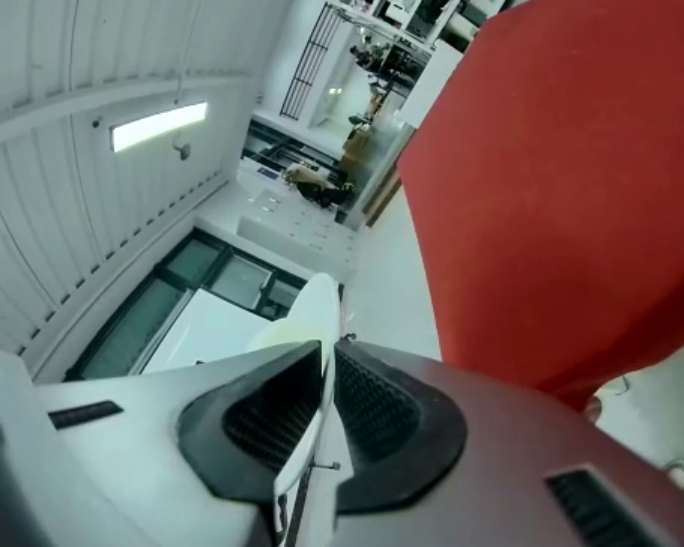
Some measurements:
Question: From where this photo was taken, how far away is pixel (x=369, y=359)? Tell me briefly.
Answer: Looks like 3.6in.

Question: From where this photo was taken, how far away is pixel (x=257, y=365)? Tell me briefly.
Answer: Looks like 3.3in.

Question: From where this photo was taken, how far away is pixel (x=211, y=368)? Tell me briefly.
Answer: Looks like 3.1in.

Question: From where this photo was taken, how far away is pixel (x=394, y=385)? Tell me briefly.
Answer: Looks like 2.9in.

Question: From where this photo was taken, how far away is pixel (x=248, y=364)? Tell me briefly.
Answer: Looks like 3.3in.

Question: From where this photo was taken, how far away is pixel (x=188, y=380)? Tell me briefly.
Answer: Looks like 2.7in.

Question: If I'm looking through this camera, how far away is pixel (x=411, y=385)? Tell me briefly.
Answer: Depth: 2.9in.

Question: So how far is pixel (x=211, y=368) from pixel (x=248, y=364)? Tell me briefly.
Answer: About 0.6in apart.

